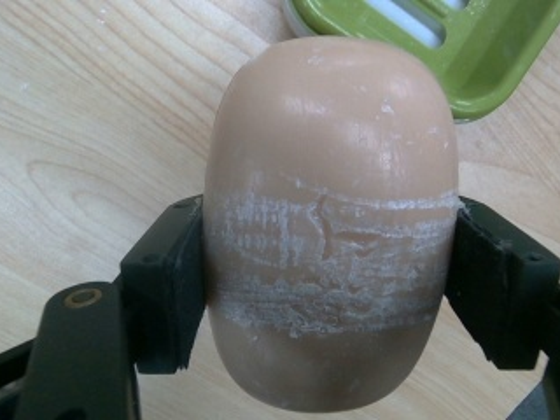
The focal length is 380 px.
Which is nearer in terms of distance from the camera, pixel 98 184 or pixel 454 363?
pixel 98 184

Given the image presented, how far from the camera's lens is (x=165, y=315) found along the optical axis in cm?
6.9

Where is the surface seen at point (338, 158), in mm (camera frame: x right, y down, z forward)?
(11, -9, 67)

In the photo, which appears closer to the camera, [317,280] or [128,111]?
[317,280]

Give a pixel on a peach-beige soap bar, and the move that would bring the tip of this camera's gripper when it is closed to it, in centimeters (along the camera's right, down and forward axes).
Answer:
(329, 217), offset (-0.6, -0.5, -4.1)

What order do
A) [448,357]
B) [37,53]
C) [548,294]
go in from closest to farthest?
[548,294], [37,53], [448,357]

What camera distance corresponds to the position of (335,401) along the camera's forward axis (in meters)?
0.082

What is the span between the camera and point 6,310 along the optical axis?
7.23 inches

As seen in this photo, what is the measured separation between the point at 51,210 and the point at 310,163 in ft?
0.493

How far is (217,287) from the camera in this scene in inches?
3.28

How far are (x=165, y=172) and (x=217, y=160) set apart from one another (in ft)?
0.334

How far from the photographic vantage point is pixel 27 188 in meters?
0.171

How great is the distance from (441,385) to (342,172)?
0.603 ft

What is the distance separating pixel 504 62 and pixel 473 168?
5.3 cm

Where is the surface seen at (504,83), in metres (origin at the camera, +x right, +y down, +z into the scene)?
(0.081, -0.046, 0.132)

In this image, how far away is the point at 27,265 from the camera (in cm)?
17.9

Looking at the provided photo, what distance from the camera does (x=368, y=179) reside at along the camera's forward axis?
0.069 meters

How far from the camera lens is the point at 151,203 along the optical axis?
0.174 metres
